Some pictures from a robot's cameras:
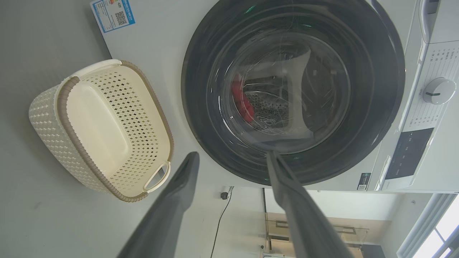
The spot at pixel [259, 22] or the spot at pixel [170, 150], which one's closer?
The spot at pixel [259, 22]

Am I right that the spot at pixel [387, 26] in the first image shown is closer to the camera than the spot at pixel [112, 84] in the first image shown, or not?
Yep

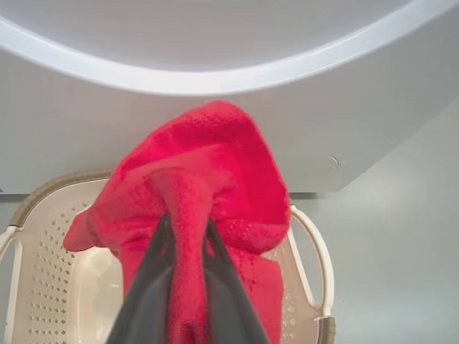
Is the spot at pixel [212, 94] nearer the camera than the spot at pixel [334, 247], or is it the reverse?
The spot at pixel [212, 94]

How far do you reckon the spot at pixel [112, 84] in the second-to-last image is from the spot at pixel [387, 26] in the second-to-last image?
55.8 centimetres

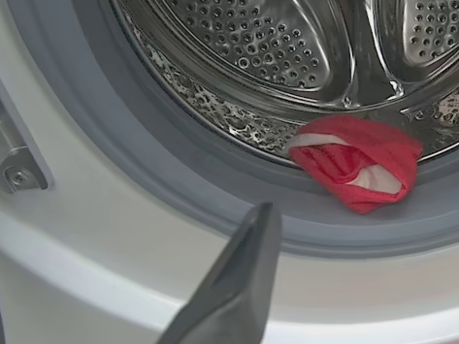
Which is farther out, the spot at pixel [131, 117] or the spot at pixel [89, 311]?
The spot at pixel [89, 311]

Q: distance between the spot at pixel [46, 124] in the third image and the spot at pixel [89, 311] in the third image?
12.9 centimetres

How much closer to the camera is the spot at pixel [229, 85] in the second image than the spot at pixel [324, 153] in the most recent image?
5.0 centimetres

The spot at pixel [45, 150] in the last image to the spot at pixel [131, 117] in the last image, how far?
4.8 centimetres

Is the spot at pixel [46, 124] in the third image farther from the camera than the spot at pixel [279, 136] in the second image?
Nope

